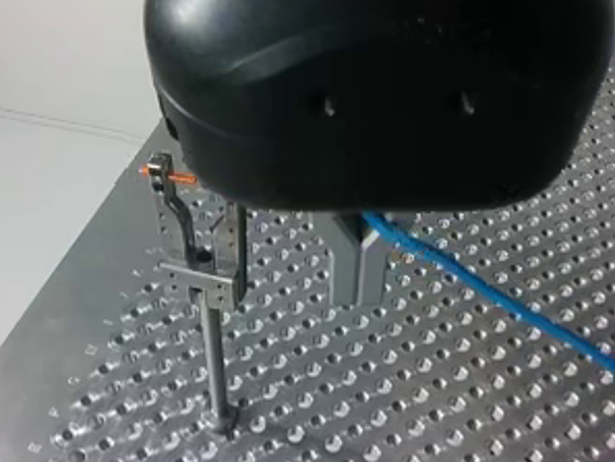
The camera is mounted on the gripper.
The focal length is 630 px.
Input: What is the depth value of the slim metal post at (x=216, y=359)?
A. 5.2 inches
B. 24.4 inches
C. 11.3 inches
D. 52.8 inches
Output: C. 11.3 inches
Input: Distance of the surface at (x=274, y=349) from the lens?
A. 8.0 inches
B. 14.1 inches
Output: B. 14.1 inches
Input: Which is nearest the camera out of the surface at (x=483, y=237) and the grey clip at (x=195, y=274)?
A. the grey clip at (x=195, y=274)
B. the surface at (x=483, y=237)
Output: A. the grey clip at (x=195, y=274)
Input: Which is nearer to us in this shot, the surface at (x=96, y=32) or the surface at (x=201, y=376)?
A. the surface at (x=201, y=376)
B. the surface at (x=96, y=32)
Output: A. the surface at (x=201, y=376)
